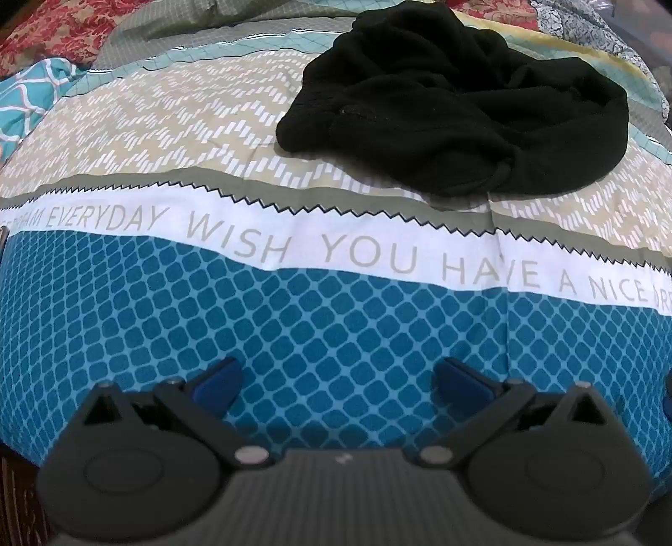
how far apart the bed at pixel x=336, y=327 and the black pants at pixel x=458, y=114
1) 16.5 cm 2) 11.0 cm 3) 24.9 cm 4) 37.4 cm
Answer: 1
I need to know: is the bed at pixel x=336, y=327 over 32 cm from the camera?
1) No 2) Yes
Answer: 1
Give me the direct distance from the surface at x=382, y=39 to the surface at x=158, y=513.
1) 16.0 cm 2) 64.5 cm 3) 32.2 cm
Answer: 3
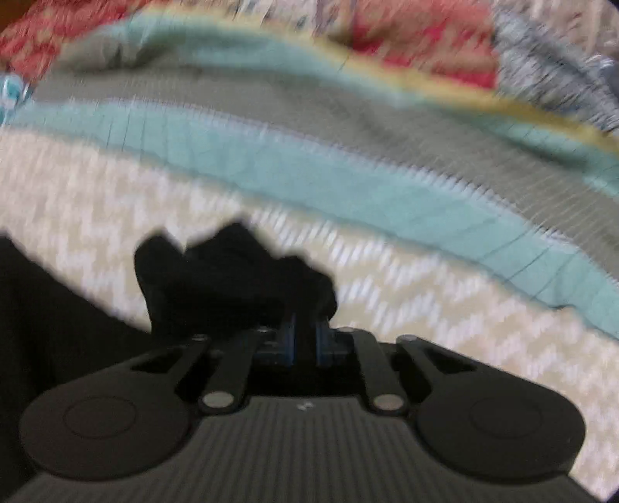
how far apart the bedsheet at pixel x=445, y=310 and the black pants at pixel x=231, y=278
1) 7.4 cm 2) 10.9 cm 3) 5.0 cm
Answer: 2
I need to know: is the bedsheet at pixel x=445, y=310 over 6 cm from the camera?
1) Yes 2) No
Answer: 1
Give me the direct distance from the surface at x=395, y=131 to the surface at x=434, y=209.
1) 13.7 cm 2) 7.6 cm 3) 4.2 cm 4) 24.7 cm
Answer: 2
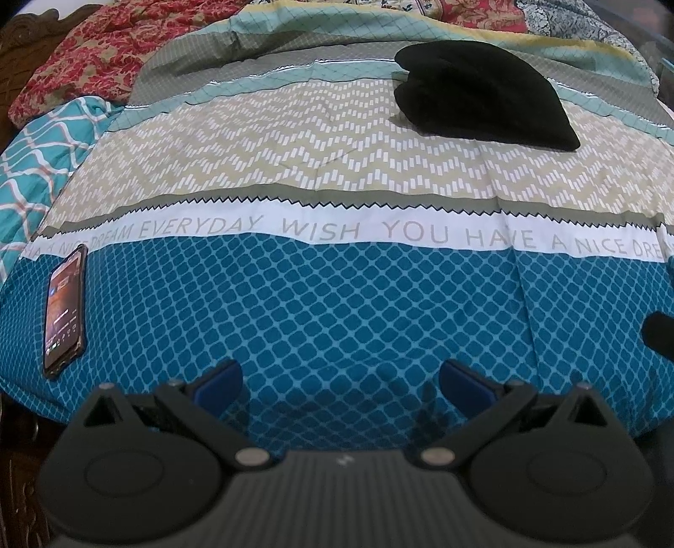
how far apart the bedspread at pixel x=337, y=304 and the surface at x=156, y=310
1) 27.1 cm 2) 14.0 cm
Answer: 2
I need to know: is the surface at x=413, y=235 over 50 cm from the camera?
1) Yes 2) No
Answer: 2
Give me the direct distance from the surface at x=315, y=214 to the surface at x=413, y=235.
1) 13.0 cm 2) 8.1 cm
Answer: 2
